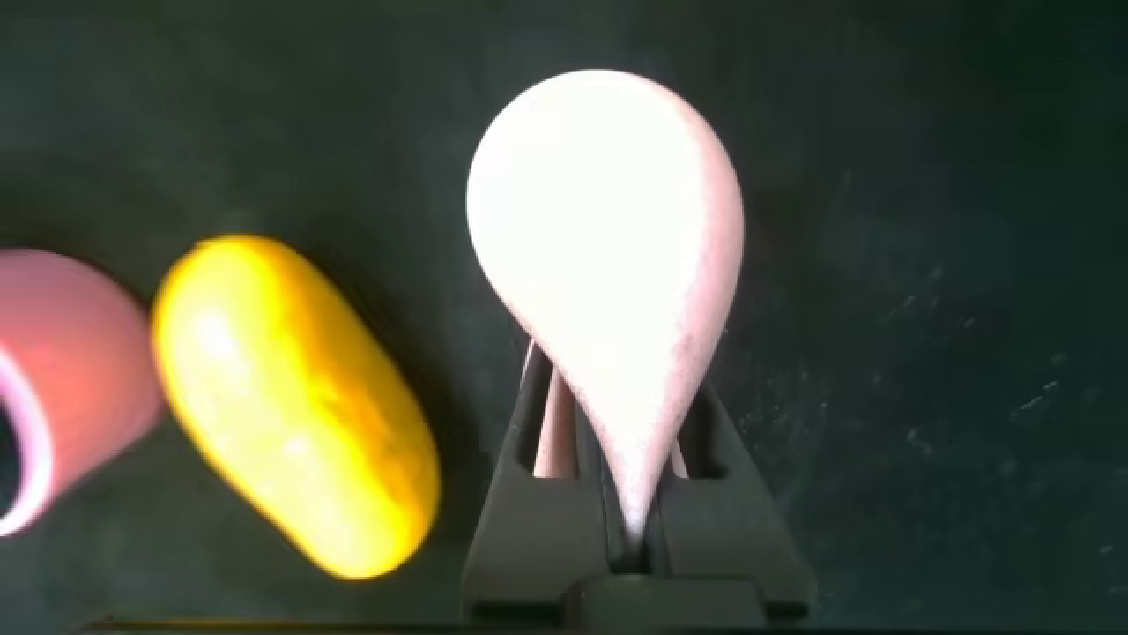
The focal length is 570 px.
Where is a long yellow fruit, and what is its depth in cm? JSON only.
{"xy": [291, 406], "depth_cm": 15.9}
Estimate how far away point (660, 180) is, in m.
0.080
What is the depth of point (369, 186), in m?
0.182
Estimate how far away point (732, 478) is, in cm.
8.4
